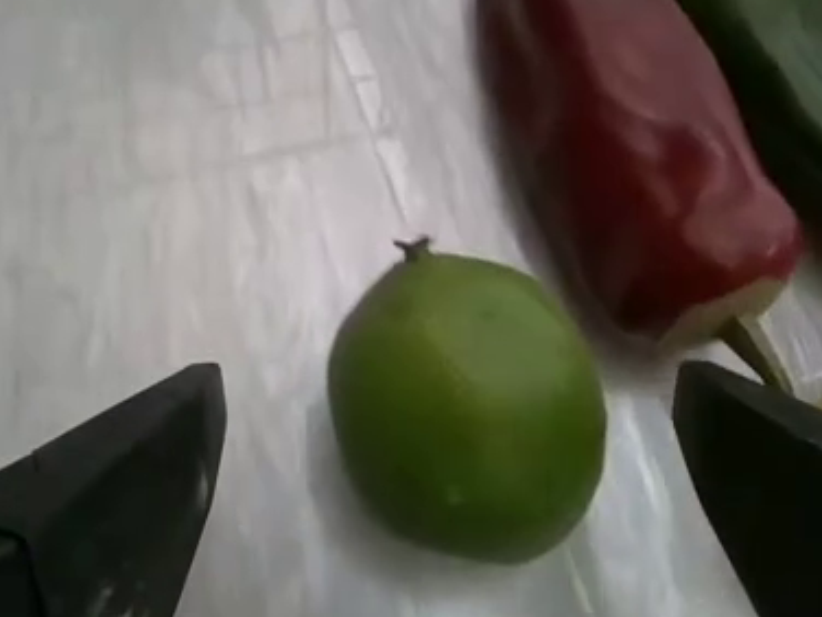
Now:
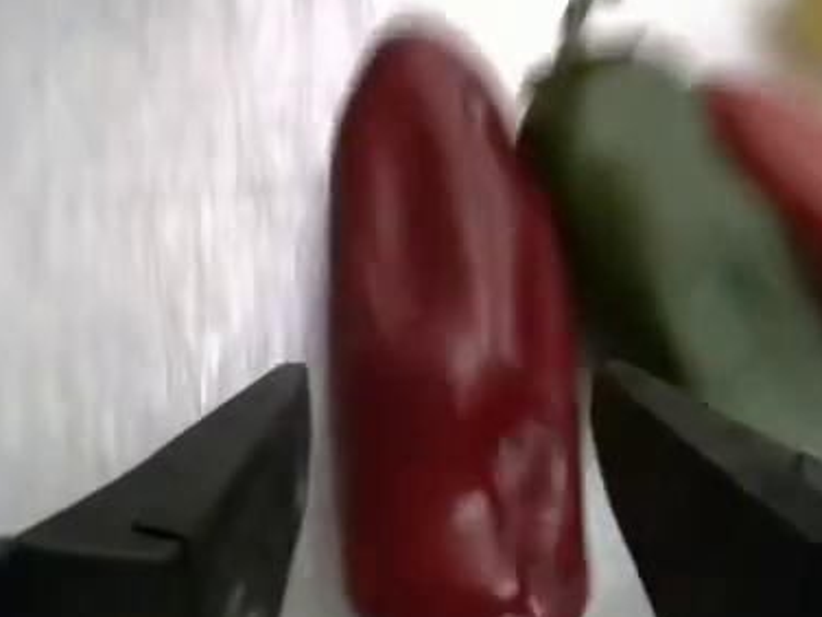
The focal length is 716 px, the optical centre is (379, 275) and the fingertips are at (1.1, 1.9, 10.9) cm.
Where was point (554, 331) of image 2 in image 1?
[702, 74]
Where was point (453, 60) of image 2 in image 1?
out of view
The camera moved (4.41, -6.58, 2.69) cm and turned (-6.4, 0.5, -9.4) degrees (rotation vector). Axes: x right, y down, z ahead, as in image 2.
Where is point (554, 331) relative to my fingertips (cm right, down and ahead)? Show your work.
Same point in image 1: (702, 74)
Lens distortion: small
With the camera's turn undone = (702, 74) rotated by (6.4, -0.5, 9.4) degrees = (741, 44)
Shift in y = 44 - 331 = -287 px
Pixels from centre = 44 - 275 = -231 px
Depth = (focal length · move down - pixels from centre · move ahead) / shift = (716 · (-6.58) - (-231) · 2.69) / (-287) = (-4711.28 - (-621.39)) / (-287) = -4089.89 / (-287) = 14.3 cm
Right of the camera = (x - centre x) · depth / focal length = (554 - 379) · 14.3 / 716 = 3.5 cm
Down from the camera = (y - centre y) · depth / focal length = (331 - 275) · 14.3 / 716 = 1.1 cm
Offset = (right, down, depth) - fingertips = (3.5, 1.1, 14.3) - (1.1, 1.9, 10.9) = (2.4, -0.8, 3.4) cm
Between the fingers? no
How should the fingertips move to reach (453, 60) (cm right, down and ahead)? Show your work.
Same point in image 1: out of view, so can't triangulate
Depth by eye ≈ 15.5 cm
Right of the camera = (x - centre x) · depth / focal length = (453 - 379) · 15.5 / 716 = 1.6 cm
Down from the camera = (y - centre y) · depth / focal length = (60 - 275) · 15.5 / 716 = -4.7 cm
Offset = (right, down, depth) - fingertips = (1.6, -4.7, 15.5) - (1.1, 1.9, 10.9) = (0.5, -6.6, 4.6) cm
Between the fingers? no
